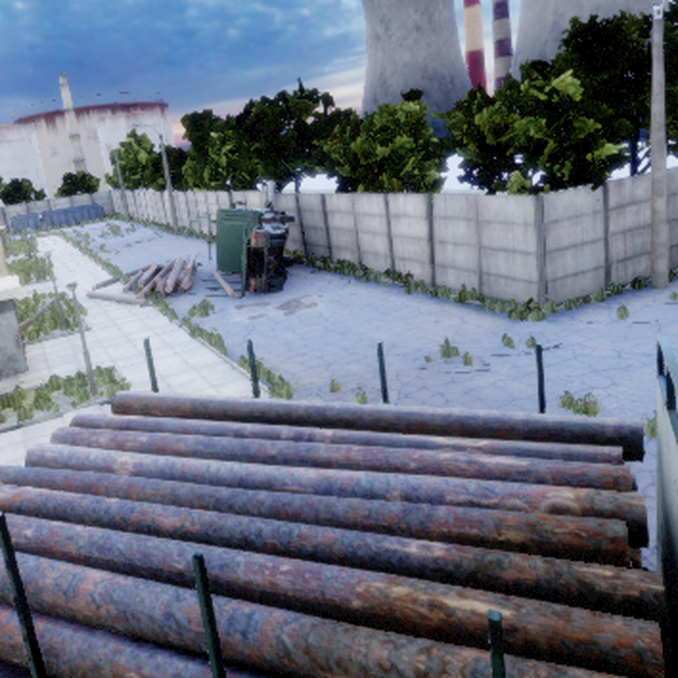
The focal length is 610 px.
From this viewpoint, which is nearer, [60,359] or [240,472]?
[240,472]

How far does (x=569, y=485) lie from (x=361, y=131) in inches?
1211

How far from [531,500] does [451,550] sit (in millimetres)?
778

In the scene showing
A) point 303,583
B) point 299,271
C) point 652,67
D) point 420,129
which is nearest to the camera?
point 303,583

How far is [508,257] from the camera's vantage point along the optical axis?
70.1 feet

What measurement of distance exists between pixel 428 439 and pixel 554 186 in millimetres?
18180

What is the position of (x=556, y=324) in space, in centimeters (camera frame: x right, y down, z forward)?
(643, -56, 1927)

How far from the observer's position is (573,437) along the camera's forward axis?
5.44m

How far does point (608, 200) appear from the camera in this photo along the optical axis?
21066mm

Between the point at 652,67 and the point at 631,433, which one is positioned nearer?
the point at 631,433

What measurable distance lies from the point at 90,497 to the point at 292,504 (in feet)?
5.85

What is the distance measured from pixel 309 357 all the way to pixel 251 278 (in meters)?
9.19

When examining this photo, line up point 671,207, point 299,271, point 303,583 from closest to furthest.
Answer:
point 303,583 → point 671,207 → point 299,271

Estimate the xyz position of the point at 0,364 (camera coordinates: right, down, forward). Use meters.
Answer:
(-11.24, 0.81, 19.44)

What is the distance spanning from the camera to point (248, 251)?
86.6ft

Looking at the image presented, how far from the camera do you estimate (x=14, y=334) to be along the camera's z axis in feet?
63.7

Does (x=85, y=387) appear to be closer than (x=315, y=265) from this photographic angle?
Yes

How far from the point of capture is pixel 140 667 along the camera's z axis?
3855 millimetres

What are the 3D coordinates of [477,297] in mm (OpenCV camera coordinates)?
(4855, -1604, 22542)

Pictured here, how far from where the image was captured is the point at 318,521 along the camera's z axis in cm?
461

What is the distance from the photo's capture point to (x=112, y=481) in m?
5.36

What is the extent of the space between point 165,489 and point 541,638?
9.98ft

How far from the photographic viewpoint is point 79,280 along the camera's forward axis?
3655cm
